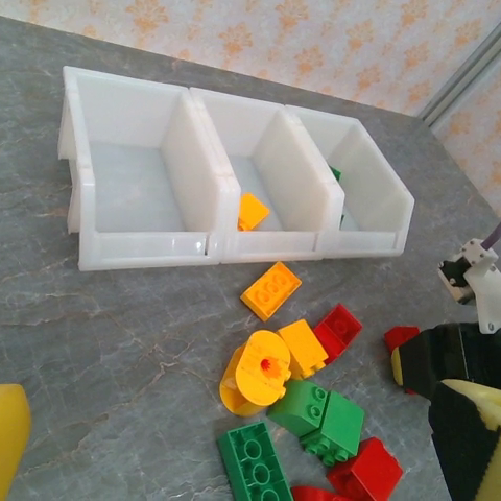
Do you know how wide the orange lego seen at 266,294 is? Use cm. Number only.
3.1
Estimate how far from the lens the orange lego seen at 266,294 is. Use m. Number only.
0.384
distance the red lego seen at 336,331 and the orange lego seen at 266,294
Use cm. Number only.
7.2
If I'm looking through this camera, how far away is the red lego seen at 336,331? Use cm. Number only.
37.7
